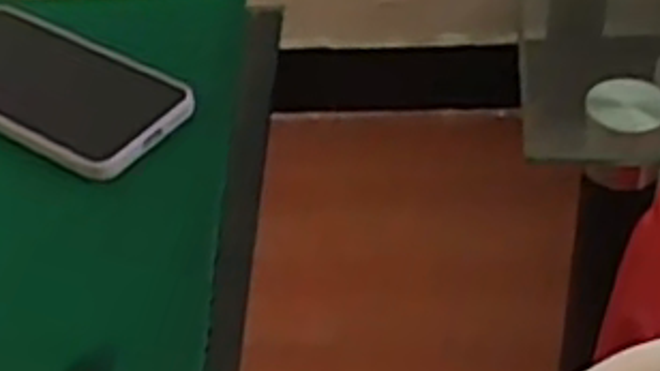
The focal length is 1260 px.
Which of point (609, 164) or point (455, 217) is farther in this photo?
point (455, 217)

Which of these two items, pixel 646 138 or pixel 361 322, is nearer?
pixel 646 138

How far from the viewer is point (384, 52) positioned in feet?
5.65

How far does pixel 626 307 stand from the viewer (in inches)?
41.93

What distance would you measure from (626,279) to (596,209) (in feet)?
0.50

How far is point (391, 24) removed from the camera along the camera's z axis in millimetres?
1702

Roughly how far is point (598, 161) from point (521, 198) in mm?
374

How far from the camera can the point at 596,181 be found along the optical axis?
1186mm

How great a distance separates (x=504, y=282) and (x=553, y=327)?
8.2 cm

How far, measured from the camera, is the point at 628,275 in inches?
42.25

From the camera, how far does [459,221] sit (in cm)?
152.5

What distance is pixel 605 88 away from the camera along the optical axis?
44.99 inches

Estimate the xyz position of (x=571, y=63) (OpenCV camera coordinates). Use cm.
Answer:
(29.9, -15.1, 156.2)

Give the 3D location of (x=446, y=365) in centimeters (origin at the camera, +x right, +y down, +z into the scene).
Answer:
(14.3, 22.0, 156.1)

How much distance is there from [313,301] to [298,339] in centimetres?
5.0

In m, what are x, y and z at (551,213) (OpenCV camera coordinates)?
(0.263, 0.033, 1.503)

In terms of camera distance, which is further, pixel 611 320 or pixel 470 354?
pixel 470 354

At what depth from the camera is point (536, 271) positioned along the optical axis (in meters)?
1.53

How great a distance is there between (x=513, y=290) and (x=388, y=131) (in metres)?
0.30

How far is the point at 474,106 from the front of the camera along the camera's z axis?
1817 millimetres

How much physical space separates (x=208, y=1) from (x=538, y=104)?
0.93 metres
